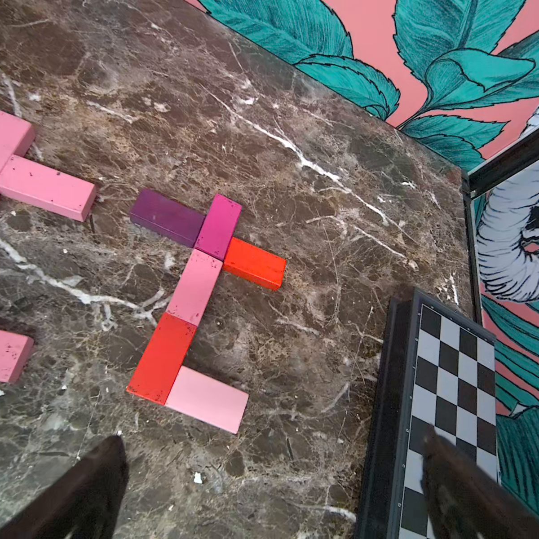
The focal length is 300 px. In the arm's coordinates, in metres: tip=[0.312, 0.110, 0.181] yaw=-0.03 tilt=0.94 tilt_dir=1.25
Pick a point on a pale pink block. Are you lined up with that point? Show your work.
Pale pink block: pixel (202, 397)
Spot straight below the gripper: (195, 433)
Gap right in the image ≈ 0.001 m
Gap up in the image ≈ 0.024 m
Image right, in the arm's axes = (cos(yaw), sin(yaw)) = (cos(-0.03), sin(-0.03)) = (1.000, -0.030)
Image up, in the arm's axes = (-sin(yaw), cos(yaw)) = (0.030, 1.000)
Move = gap right · image right + gap up · image up = 0.001 · (1.000, -0.030) + 0.024 · (0.030, 1.000) = (0.002, 0.024) m
Goal = tip + move = (0.312, 0.110) + (0.002, 0.024) = (0.314, 0.134) m
Length of the move = √(0.002² + 0.024²) = 0.024 m
Lined up (within 0.02 m)? 0.024 ≥ 0.02, so no
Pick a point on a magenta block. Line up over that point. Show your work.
Magenta block: pixel (220, 221)
Spot straight below the gripper: (195, 433)
Gap right in the image ≈ 0.002 m
Gap up in the image ≈ 0.173 m
Image right, in the arm's axes = (cos(yaw), sin(yaw)) = (cos(-0.03), sin(-0.03)) = (1.000, -0.030)
Image up, in the arm's axes = (-sin(yaw), cos(yaw)) = (0.030, 1.000)
Move = gap right · image right + gap up · image up = 0.002 · (1.000, -0.030) + 0.173 · (0.030, 1.000) = (0.007, 0.173) m
Goal = tip + move = (0.312, 0.110) + (0.007, 0.173) = (0.319, 0.283) m
Length of the move = √(0.007² + 0.173²) = 0.173 m
Lined up already (within 0.02 m)? 0.173 ≥ 0.02, so no
